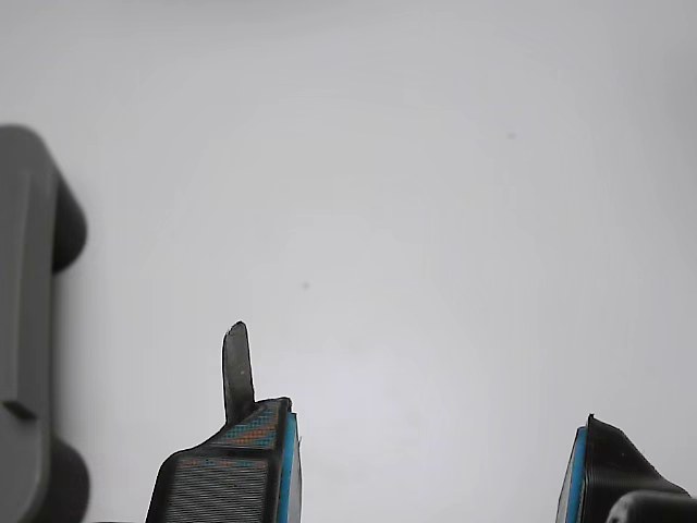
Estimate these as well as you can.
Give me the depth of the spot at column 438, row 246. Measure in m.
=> 0.312 m
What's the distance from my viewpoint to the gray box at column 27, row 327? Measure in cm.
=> 23.6 cm
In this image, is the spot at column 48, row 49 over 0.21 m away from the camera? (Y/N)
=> Y
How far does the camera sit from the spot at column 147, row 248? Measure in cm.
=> 31.3 cm
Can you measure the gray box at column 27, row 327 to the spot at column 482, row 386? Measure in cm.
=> 17.2 cm
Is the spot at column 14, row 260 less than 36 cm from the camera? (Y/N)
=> Y
